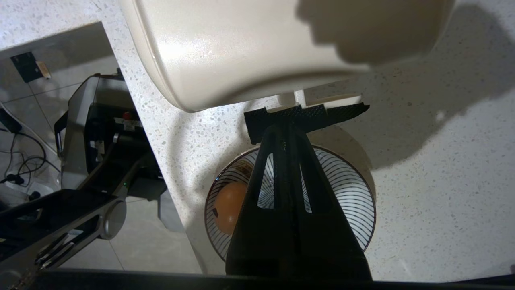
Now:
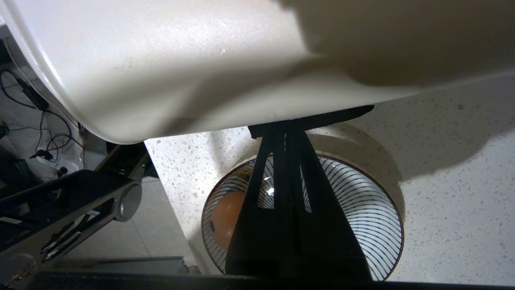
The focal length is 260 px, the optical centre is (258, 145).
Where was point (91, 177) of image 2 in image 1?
[73, 195]
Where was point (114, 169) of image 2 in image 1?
[97, 187]
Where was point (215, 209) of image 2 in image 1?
[217, 198]
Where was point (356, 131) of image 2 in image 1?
[332, 126]
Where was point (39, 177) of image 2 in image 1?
[7, 203]
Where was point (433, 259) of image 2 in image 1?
[401, 234]
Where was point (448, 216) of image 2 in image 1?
[410, 194]
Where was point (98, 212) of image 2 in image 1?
[81, 231]
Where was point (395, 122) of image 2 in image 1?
[362, 117]
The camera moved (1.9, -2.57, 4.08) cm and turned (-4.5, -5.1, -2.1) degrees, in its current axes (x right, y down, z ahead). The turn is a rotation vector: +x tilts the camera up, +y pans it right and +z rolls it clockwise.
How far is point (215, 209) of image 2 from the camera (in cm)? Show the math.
Same point in image 1: (217, 198)
Lens distortion: small
Corrected for the turn = (217, 198) rotated by (4.5, 5.1, 2.1) degrees = (239, 176)
Disparity in y = 176 − 209 = -33 px
Pixels from centre = 176 − 145 = 31 px
Depth = (focal length × move down − pixels from centre × move ahead) ÷ disparity = (260 × (-2.57) − 31 × 4.08) ÷ (-33) = (-668.2 − 126.48) ÷ (-33) = -794.68 ÷ (-33) = 24.1 cm
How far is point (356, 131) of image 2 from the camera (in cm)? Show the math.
Same point in image 1: (332, 126)
Lens distortion: small
Corrected for the turn = (332, 126) rotated by (4.5, 5.1, 2.1) degrees = (360, 108)
Disparity in y = 108 − 131 = -23 px
Pixels from centre = 108 − 145 = -37 px
Depth = (focal length × move down − pixels from centre × move ahead) ÷ disparity = (260 × (-2.57) − (-37) × 4.08) ÷ (-23) = (-668.2 − (-150.96)) ÷ (-23) = -517.24 ÷ (-23) = 22.5 cm
